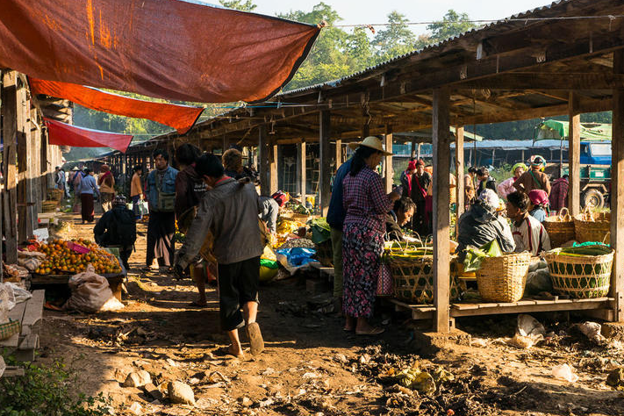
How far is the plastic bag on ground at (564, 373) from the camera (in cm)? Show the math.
Edge pixels: (551, 370), (578, 377)
Real span: about 24.3 cm
Span in the image = sqrt((578 - 551)^2 + (377 - 370)^2) = 28 px
Focal length: about 600 px
Distance = focal length * real span / span in the image = 600 * 24.3 / 28 = 520.7 cm
